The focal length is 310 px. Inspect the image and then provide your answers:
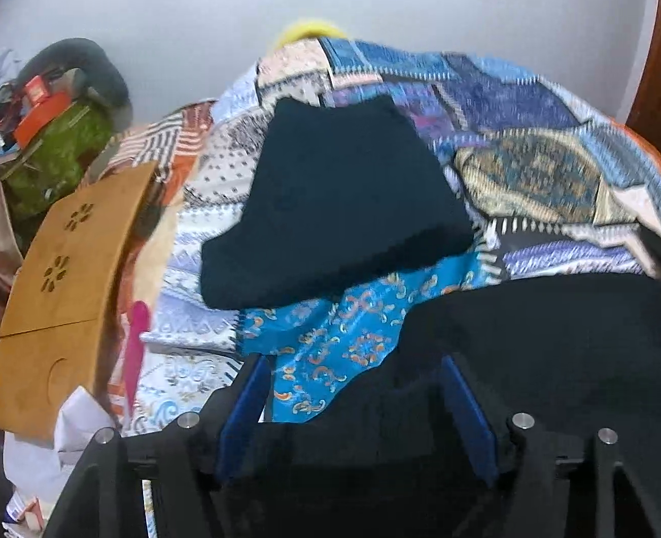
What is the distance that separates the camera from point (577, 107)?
0.352m

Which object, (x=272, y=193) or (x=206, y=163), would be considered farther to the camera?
(x=206, y=163)

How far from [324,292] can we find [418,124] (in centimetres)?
33.0

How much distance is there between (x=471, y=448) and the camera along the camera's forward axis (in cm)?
7.4

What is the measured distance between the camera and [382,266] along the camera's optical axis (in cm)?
25.5

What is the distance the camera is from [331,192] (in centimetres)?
31.1

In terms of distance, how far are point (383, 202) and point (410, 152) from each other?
9.1 cm

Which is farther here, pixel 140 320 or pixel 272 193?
pixel 272 193

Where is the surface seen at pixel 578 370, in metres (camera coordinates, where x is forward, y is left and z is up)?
(0.114, -0.124, -0.050)

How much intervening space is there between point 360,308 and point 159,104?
1437 mm

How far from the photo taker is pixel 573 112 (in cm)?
34.9

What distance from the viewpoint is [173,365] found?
0.757ft

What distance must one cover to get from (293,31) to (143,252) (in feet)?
3.816

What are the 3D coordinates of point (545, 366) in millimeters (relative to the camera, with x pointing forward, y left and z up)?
(122, -106, -48)

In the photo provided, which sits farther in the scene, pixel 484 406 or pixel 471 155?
pixel 471 155

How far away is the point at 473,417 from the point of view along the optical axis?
3.01 inches

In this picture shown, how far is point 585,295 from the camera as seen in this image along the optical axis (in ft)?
0.454

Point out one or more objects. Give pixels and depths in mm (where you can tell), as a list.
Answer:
- black pants (558, 358): 122 mm
- folded dark garment (335, 206): 296 mm
- wooden board (71, 277)
